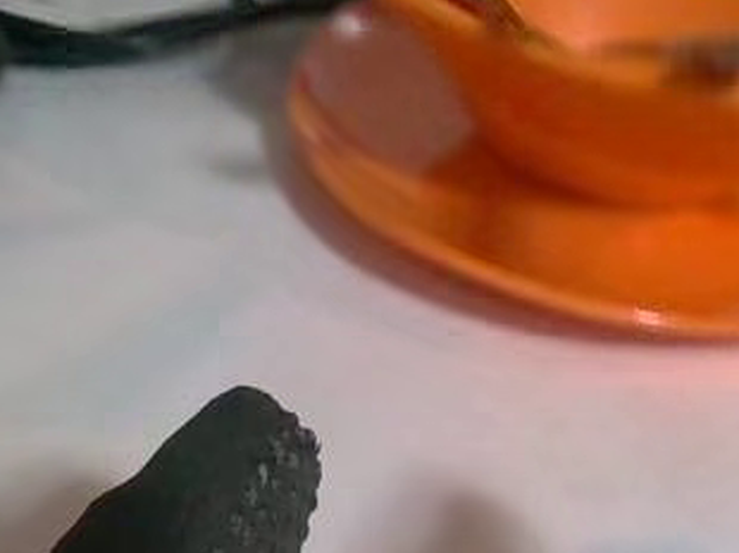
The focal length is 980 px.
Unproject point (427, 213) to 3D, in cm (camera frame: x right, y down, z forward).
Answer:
(1.6, -1.7, 26.5)

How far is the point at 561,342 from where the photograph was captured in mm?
231

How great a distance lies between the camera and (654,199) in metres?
0.271

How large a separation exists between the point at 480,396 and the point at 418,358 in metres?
0.018

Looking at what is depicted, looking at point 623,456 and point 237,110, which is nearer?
point 623,456

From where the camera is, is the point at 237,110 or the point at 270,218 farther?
the point at 237,110

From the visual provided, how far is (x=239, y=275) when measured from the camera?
0.817 feet

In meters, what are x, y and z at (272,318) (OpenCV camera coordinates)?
(-0.022, 0.010, 0.234)

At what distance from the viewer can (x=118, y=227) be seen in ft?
0.873

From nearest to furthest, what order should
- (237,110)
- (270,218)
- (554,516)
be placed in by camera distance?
(554,516), (270,218), (237,110)

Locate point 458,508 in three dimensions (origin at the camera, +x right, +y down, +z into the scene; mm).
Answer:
(17, 44, 182)

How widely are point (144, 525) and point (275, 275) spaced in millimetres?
175

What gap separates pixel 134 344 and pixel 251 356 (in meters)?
0.026

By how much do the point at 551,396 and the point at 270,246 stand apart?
8.7cm

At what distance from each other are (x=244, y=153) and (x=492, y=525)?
6.29 inches

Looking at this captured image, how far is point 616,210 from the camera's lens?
27.9cm

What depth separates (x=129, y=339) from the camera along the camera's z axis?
0.227m

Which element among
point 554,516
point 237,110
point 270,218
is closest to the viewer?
point 554,516

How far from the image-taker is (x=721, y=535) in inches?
7.05

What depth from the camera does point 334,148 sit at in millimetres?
282

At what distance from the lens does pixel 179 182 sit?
0.942 ft

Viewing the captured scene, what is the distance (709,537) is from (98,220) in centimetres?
17.5
